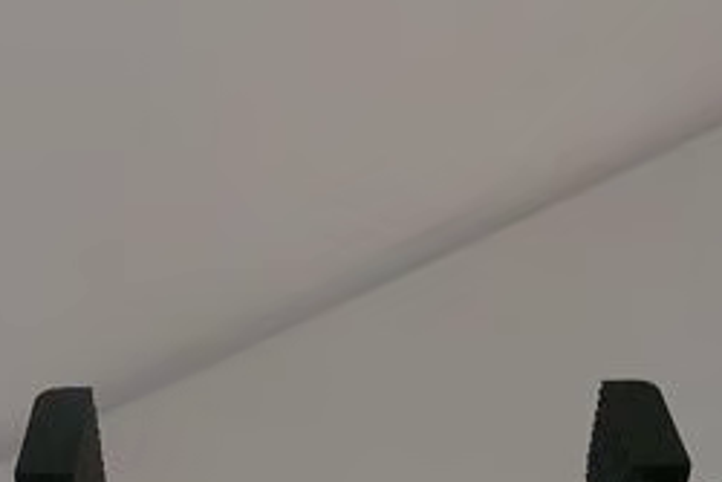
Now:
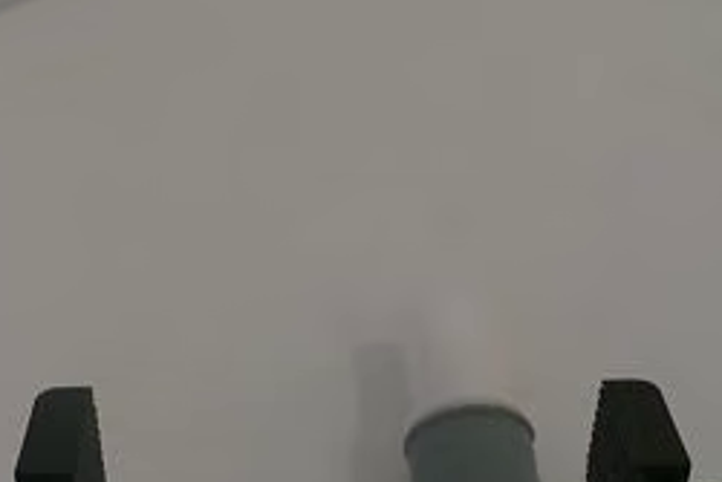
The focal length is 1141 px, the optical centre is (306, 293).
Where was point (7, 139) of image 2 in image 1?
[202, 445]
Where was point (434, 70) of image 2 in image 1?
[530, 375]
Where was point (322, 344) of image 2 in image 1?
out of view
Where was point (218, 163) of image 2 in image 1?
[359, 451]
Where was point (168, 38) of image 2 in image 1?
[323, 369]
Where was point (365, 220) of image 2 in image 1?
out of view
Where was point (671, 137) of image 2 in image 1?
out of view
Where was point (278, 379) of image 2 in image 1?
out of view
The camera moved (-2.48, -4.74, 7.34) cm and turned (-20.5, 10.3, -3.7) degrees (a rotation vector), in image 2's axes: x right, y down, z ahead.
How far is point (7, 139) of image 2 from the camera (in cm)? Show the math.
In image 1: (202, 445)
Lens distortion: small
Without the rotation = (202, 445) rotated by (20.5, -10.3, 3.7) degrees = (-13, 14)
Disparity in y = 14 − 139 = -125 px
Pixels from centre = 14 − 293 = -279 px
Depth = (focal length × move down − pixels from centre × move ahead) ÷ disparity = (1141 × (-4.74) − (-279) × 7.34) ÷ (-125) = (-5408.34 − (-2047.86)) ÷ (-125) = -3360.48 ÷ (-125) = 26.9 cm
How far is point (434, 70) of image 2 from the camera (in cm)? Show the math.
In image 1: (530, 375)
Lens distortion: small
Without the rotation = (530, 375) rotated by (20.5, -10.3, 3.7) degrees = (332, -33)
Disparity in y = -33 − 70 = -103 px
Pixels from centre = -33 − 293 = -326 px
Depth = (focal length × move down − pixels from centre × move ahead) ÷ disparity = (1141 × (-4.74) − (-326) × 7.34) ÷ (-103) = (-5408.34 − (-2392.84)) ÷ (-103) = -3015.5 ÷ (-103) = 29.3 cm
